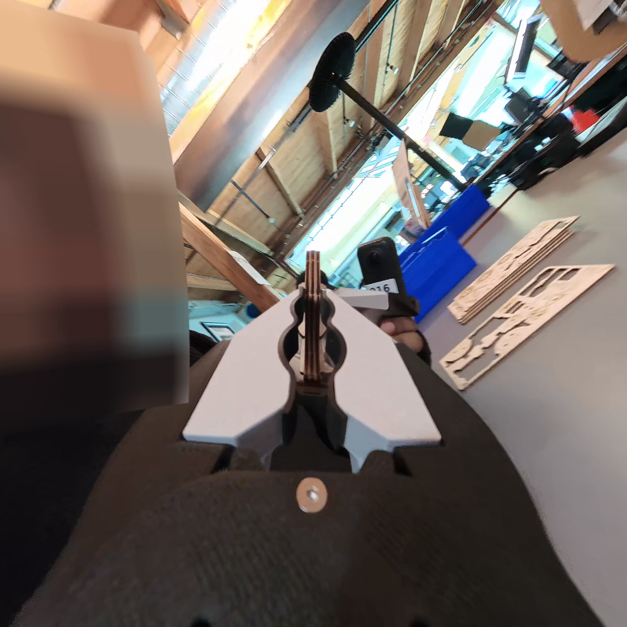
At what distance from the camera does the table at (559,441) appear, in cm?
15.5 centimetres

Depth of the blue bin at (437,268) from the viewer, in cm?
56.2 centimetres

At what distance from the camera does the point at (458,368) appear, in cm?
30.3 centimetres

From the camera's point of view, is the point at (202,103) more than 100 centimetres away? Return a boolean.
true

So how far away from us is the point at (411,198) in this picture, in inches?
51.1 inches

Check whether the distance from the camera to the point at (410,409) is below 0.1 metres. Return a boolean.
true

